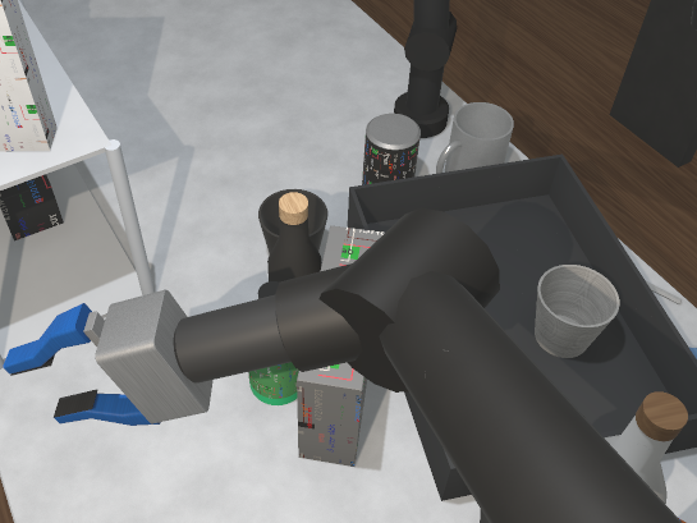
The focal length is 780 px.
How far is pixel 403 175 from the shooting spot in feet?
3.505

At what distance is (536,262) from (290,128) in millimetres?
429

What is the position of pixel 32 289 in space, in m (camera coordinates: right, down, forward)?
(-0.407, 0.037, 0.978)

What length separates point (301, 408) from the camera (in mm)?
773

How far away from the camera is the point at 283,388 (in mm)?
868

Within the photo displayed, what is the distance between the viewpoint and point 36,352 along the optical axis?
1.518 ft

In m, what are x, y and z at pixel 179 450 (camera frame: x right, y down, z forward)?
(-0.186, 0.208, 0.854)

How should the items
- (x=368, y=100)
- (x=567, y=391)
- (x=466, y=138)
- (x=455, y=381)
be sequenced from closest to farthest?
(x=455, y=381)
(x=567, y=391)
(x=466, y=138)
(x=368, y=100)

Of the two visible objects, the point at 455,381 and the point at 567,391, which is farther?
the point at 567,391

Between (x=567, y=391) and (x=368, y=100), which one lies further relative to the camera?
(x=368, y=100)

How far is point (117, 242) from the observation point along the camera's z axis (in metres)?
1.035

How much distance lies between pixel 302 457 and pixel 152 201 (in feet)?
1.469

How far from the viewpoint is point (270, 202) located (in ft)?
3.268

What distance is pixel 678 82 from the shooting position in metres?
2.196

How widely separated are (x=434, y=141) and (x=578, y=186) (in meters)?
0.248

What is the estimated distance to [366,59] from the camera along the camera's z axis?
1331mm

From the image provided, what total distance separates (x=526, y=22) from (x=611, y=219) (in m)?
0.968
